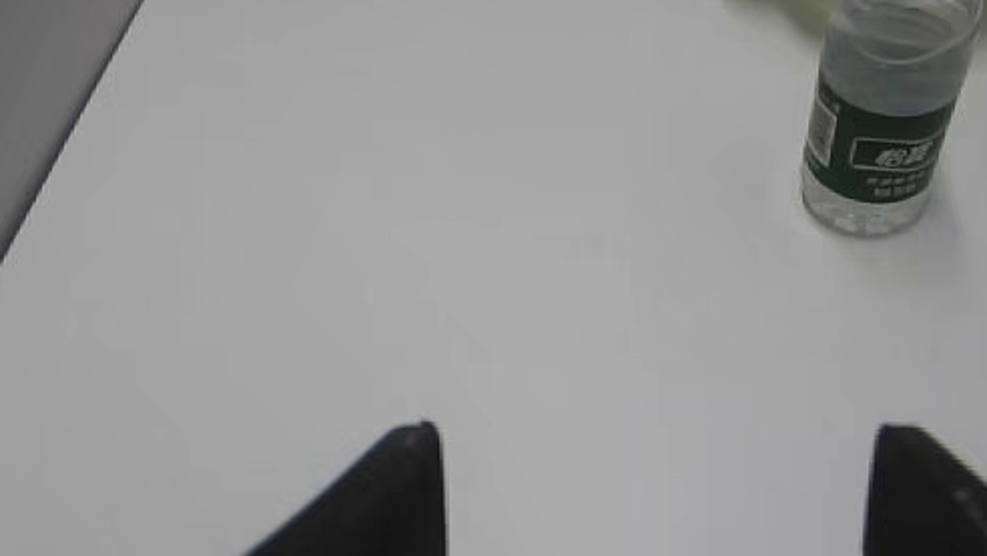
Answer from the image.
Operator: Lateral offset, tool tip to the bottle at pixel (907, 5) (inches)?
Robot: 4 to the right
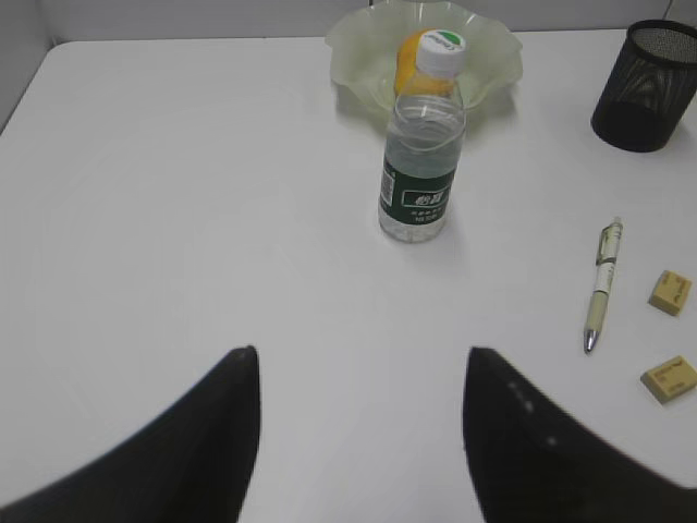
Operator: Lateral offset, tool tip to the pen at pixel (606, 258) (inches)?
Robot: 8 to the right
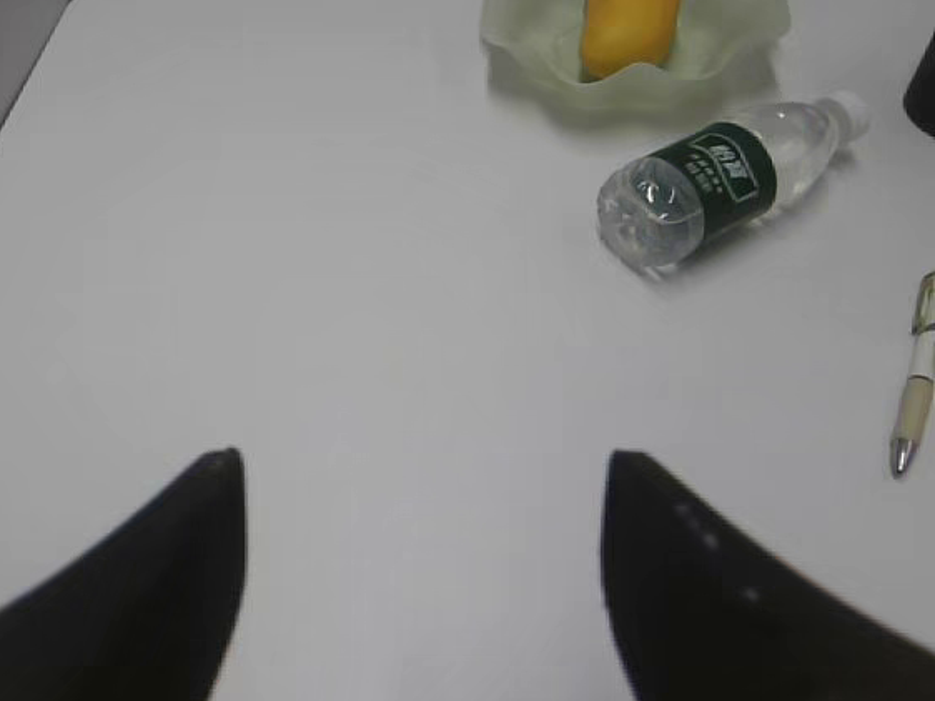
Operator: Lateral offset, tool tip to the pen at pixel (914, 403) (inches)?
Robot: 9 to the right
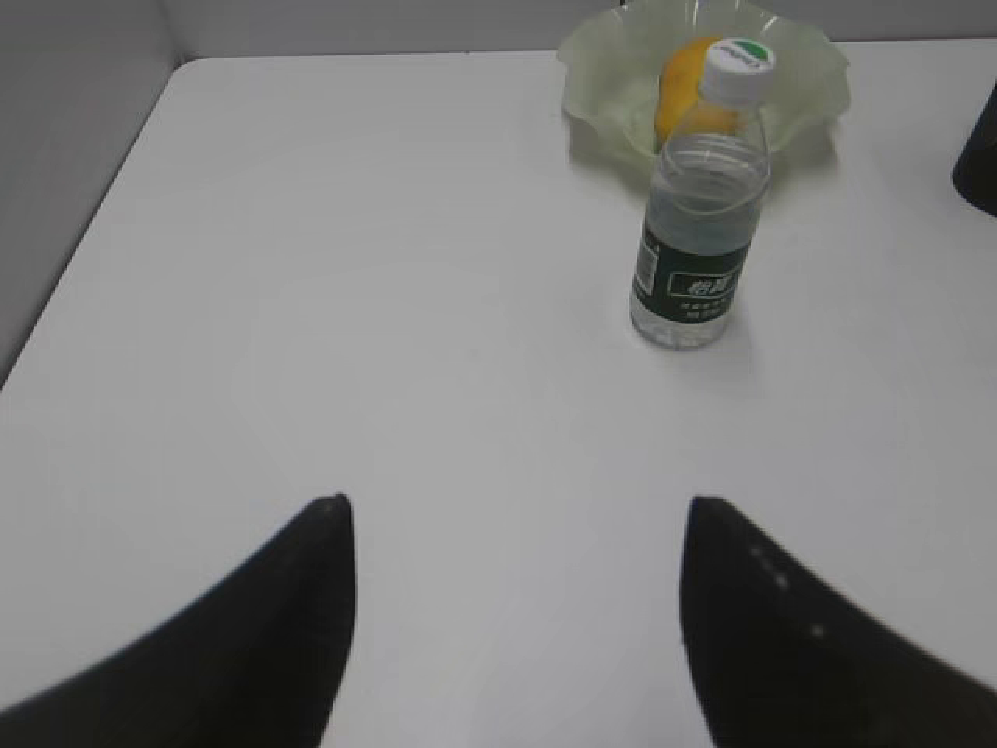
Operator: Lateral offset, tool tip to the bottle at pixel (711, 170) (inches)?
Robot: 4 to the right
